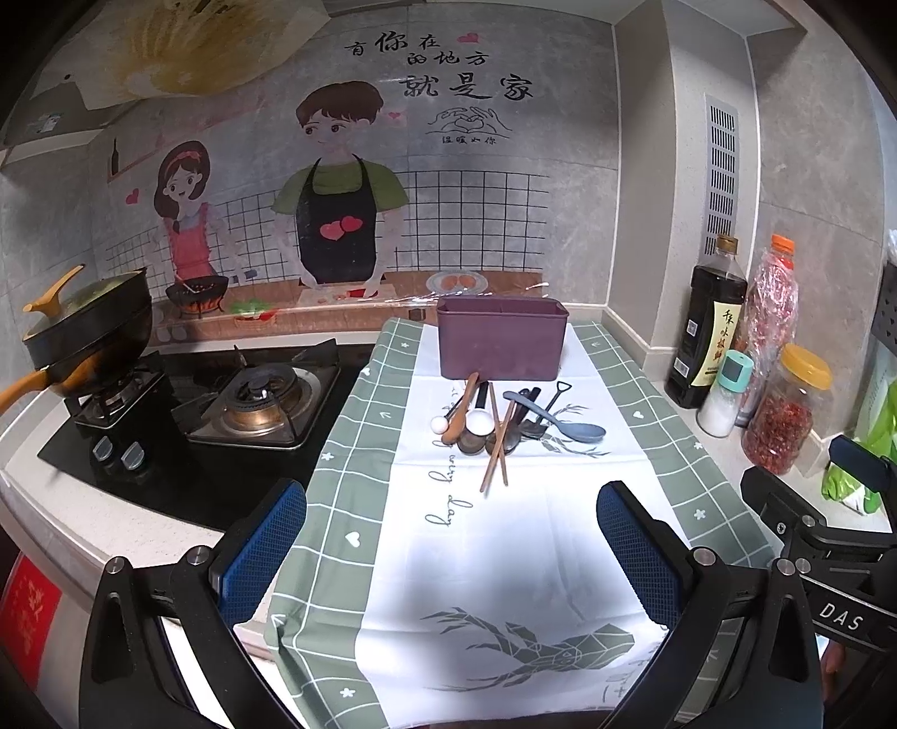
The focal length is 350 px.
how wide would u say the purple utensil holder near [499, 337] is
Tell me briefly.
Around 18.1 cm, I'd say.
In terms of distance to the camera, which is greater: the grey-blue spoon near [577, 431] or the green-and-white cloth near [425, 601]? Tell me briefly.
It's the grey-blue spoon.
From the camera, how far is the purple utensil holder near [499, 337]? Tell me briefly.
I'd say 48.4 cm.
